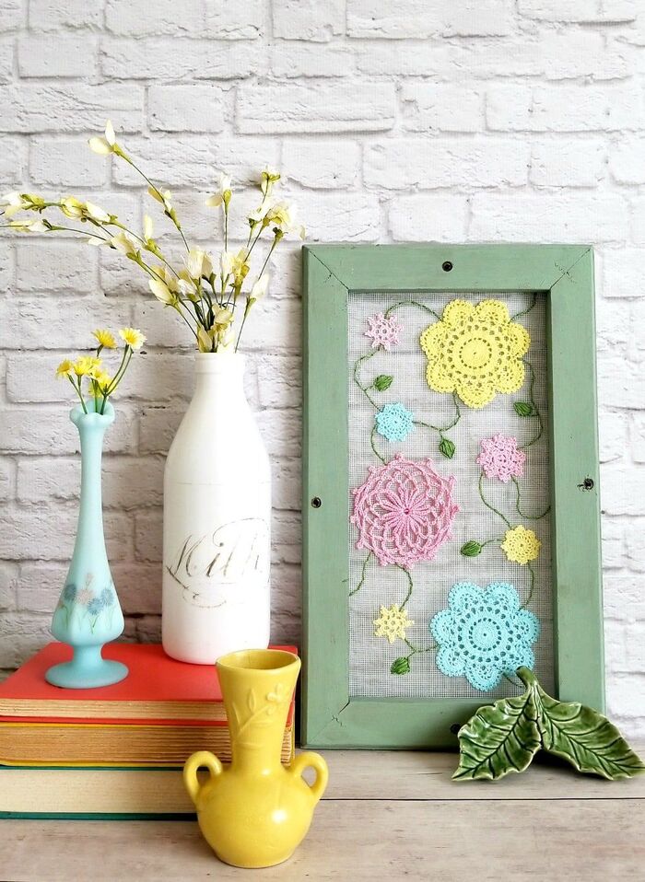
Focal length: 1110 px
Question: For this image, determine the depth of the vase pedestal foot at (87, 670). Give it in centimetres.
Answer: Approximately 82.7 cm.

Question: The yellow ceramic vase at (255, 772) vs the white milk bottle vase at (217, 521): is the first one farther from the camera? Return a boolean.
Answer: False

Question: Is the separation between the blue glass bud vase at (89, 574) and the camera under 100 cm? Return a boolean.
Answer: True

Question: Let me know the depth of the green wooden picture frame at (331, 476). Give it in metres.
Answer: Approximately 0.914 m.

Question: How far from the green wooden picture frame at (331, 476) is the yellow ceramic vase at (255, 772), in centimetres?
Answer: Approximately 26.5 cm.

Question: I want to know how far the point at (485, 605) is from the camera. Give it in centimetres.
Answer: Approximately 91.2 cm.

